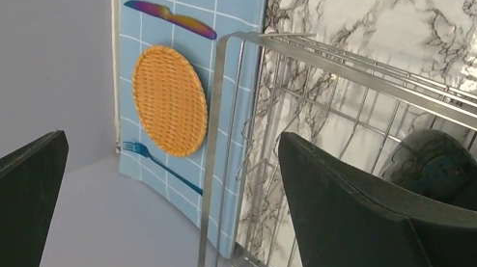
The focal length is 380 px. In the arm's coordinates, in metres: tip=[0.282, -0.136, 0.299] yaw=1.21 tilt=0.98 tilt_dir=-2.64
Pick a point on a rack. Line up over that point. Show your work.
Rack: at (353, 104)
Going straight down, the gripper lands at: (426, 48)
Offset right in the image ≈ -0.058 m
Offset up in the image ≈ -0.067 m
Image right, in the arm's axes = (cos(yaw), sin(yaw)) = (cos(1.21), sin(1.21)) = (0.353, 0.936)
Image up, in the arm's axes = (-sin(yaw), cos(yaw)) = (-0.936, 0.353)
Move = offset right × image right + offset up × image up = -0.058 × (0.353, 0.936) + (-0.067) × (-0.936, 0.353) = (0.042, -0.078) m
Goal = tip + move = (0.282, -0.136) + (0.042, -0.078) = (0.324, -0.214) m
Length of the move = √(0.042² + (-0.078)²) = 0.089 m
Lined up to begin with (within 0.02 m)? 0.089 ≥ 0.02, so no
